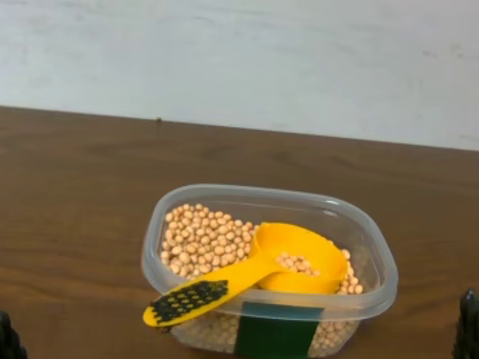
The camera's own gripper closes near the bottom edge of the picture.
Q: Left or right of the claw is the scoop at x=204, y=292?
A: left
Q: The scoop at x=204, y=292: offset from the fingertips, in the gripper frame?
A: 0.011 m left; 0.069 m down; 0.112 m forward
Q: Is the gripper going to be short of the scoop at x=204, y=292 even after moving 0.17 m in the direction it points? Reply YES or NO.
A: NO
